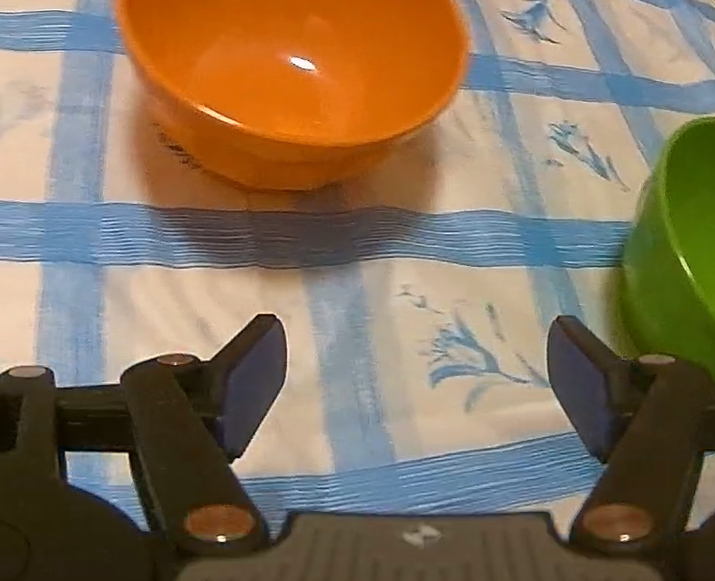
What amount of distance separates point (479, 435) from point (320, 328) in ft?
0.262

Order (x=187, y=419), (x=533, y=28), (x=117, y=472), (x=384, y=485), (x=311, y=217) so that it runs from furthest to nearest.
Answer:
(x=533, y=28), (x=311, y=217), (x=384, y=485), (x=117, y=472), (x=187, y=419)

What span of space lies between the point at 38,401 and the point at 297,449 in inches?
6.84

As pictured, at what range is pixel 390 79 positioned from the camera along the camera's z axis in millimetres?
305

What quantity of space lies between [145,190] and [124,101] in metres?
0.052

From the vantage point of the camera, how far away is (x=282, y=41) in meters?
0.321

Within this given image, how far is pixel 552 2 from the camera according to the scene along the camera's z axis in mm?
436

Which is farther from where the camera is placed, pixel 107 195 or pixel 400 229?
pixel 400 229

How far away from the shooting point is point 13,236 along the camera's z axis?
258 millimetres

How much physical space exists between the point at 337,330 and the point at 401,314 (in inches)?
1.16

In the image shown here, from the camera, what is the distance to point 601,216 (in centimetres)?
35.4

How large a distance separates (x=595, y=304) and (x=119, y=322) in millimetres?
221

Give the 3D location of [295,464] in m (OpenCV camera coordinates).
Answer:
(-0.024, 0.067, 0.254)

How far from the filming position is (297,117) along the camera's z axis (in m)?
0.315

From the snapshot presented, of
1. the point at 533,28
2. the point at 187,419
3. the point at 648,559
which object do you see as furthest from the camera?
the point at 533,28

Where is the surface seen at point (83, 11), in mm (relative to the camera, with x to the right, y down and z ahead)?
(-149, -141, 318)

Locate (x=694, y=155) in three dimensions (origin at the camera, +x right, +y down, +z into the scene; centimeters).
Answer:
(17.0, -6.4, 30.9)

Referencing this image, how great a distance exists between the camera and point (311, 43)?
32.2 centimetres

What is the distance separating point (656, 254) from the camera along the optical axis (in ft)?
0.867

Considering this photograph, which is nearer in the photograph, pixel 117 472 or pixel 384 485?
pixel 117 472

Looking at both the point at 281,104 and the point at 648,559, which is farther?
the point at 281,104

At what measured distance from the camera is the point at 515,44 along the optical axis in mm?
401

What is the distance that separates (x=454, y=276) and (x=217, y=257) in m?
0.106
